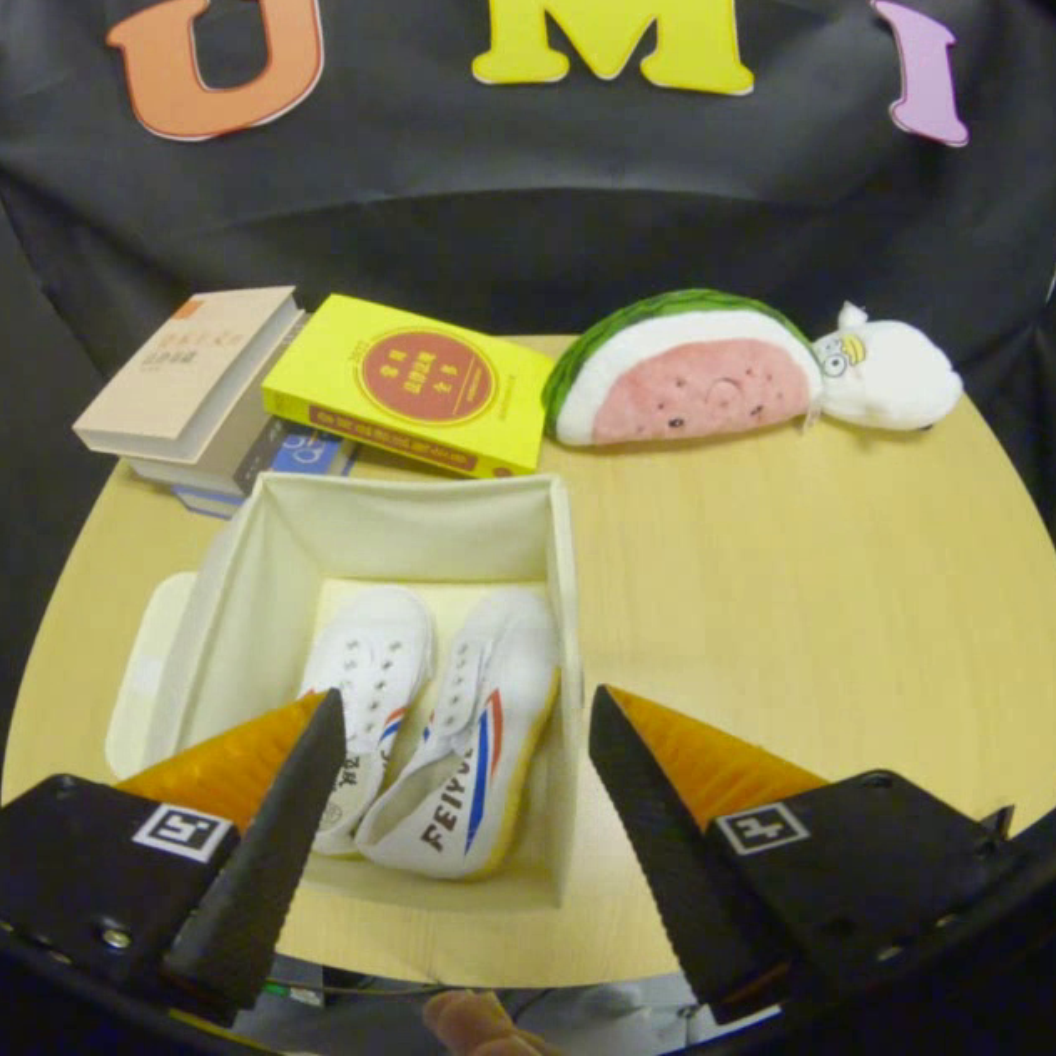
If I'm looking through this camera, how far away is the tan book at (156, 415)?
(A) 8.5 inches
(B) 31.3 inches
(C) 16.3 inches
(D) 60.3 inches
C
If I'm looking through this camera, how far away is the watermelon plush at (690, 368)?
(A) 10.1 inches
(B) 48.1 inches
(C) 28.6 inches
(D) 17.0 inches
D
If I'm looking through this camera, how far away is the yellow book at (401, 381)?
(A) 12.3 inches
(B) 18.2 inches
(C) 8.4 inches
B
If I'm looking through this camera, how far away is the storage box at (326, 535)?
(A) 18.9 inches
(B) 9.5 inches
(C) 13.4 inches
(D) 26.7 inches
C
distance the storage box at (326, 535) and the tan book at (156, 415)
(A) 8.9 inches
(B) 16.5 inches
A
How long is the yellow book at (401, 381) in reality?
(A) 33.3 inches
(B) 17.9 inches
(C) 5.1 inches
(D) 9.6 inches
D
